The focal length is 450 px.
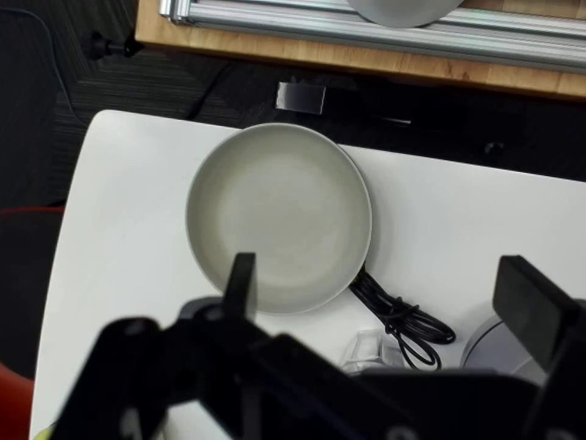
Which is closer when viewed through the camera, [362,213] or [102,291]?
[362,213]

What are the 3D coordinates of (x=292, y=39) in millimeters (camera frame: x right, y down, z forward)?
(0, -220, 547)

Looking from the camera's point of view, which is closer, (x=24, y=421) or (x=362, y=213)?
(x=362, y=213)

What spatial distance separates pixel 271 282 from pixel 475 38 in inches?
14.00

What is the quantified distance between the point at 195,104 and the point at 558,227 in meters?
1.164

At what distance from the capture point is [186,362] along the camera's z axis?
11.2 centimetres

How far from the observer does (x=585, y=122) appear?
45.07 inches

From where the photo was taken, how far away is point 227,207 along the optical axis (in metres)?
0.558

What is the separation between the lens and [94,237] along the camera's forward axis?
0.619m

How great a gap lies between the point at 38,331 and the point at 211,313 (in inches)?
42.95

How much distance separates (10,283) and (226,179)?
2.507 feet

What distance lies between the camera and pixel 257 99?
1.359 meters

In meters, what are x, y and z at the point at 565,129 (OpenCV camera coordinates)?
(0.703, -0.233, 1.156)

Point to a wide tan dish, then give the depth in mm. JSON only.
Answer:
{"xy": [281, 213], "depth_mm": 548}

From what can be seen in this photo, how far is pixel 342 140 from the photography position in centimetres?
128.6

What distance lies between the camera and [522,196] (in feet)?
1.623

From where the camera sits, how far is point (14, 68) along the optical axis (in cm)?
155.5

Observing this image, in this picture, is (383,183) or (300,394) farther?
(383,183)

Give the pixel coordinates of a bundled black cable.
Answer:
[399, 314]
